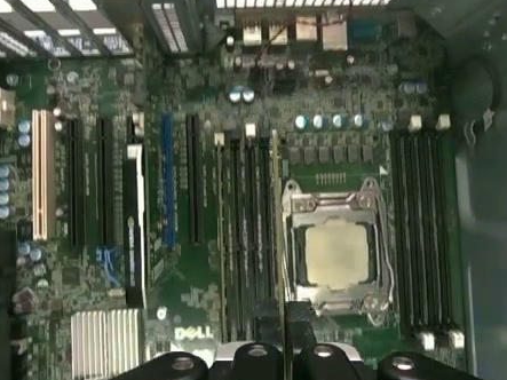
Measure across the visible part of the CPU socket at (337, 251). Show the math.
True span ≈ 8.2 cm
Edges: (334, 194), (342, 314)
Span in the image = √((342 − 334)² + (314 − 194)²) = 120 px
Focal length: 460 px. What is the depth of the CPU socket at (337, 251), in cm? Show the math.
Distance = focal length × true span ÷ span in the image = 460 × 8.2 ÷ 120 = 31.4 cm
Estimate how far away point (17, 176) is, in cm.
30.9
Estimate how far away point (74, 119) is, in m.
0.308
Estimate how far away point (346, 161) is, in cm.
32.2
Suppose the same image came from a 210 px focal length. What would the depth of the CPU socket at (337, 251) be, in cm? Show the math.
Distance = focal length × true span ÷ span in the image = 210 × 8.2 ÷ 120 = 14.3 cm
